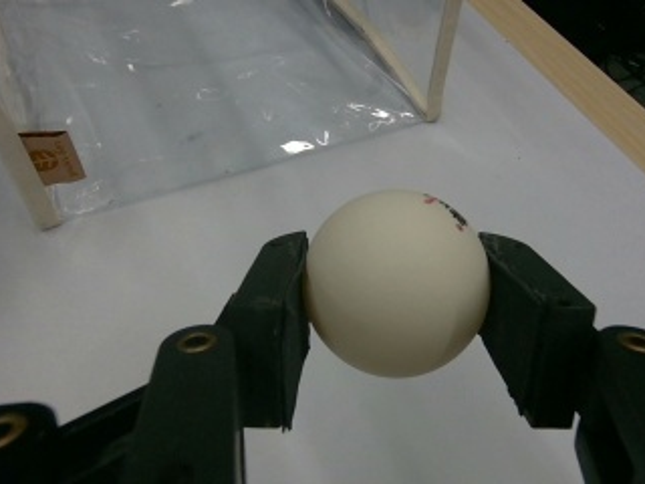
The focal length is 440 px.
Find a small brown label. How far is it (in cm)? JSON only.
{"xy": [53, 160], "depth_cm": 19.5}
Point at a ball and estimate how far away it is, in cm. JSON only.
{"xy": [394, 283], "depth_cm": 7.8}
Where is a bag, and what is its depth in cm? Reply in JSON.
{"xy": [202, 91], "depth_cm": 29.1}
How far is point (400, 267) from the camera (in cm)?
7.9
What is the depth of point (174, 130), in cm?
26.9
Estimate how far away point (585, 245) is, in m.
0.27
